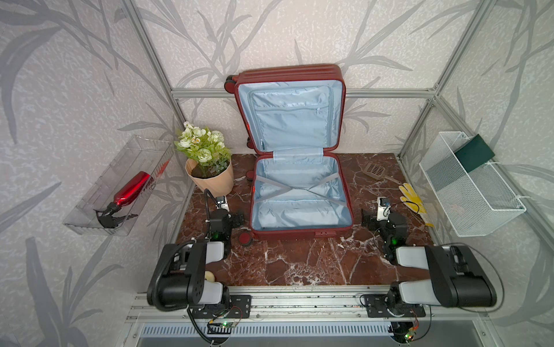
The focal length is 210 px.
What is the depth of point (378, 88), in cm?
97.5
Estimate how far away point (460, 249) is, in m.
0.490
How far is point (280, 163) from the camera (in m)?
1.102
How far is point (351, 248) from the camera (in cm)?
88.9
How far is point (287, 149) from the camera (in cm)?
108.2
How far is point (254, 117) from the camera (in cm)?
92.1
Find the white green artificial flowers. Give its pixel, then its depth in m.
(217, 156), 0.966 m
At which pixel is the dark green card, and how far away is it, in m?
(473, 154), 0.744 m
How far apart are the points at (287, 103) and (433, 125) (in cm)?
71.3
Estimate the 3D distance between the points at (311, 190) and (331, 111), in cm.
34.8
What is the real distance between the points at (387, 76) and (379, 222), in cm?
63.0
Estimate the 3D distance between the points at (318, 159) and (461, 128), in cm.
59.5
